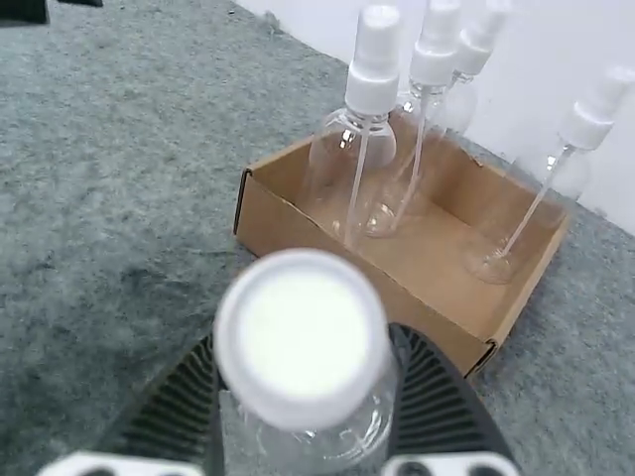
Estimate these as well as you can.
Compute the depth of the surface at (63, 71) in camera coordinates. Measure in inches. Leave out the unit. 16.1
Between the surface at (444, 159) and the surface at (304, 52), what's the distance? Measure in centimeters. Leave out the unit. 32.5
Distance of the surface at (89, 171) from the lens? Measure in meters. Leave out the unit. 0.327
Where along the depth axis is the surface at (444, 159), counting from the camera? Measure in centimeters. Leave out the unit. 34.4
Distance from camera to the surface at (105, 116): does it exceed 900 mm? no
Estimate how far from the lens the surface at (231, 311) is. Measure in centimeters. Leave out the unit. 11.3
